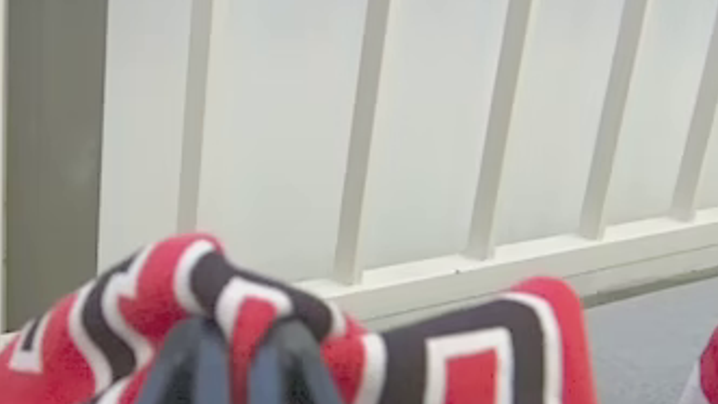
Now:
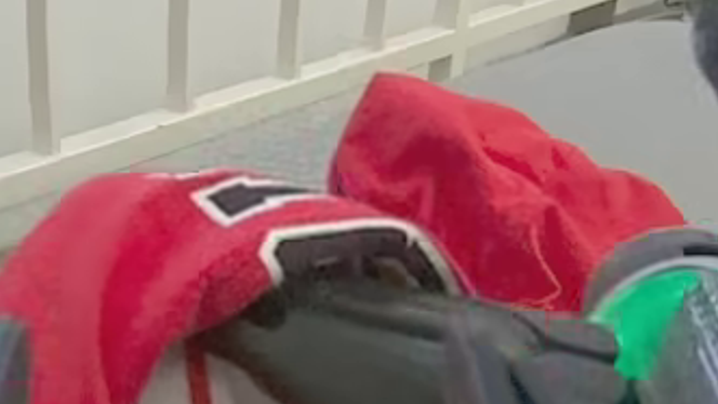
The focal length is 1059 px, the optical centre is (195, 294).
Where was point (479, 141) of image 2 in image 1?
out of view
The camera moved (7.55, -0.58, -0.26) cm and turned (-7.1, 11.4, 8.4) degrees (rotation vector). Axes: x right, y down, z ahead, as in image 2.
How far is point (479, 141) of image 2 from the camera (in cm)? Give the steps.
In image 1: out of view, so can't triangulate
Depth ≈ 52.7 cm
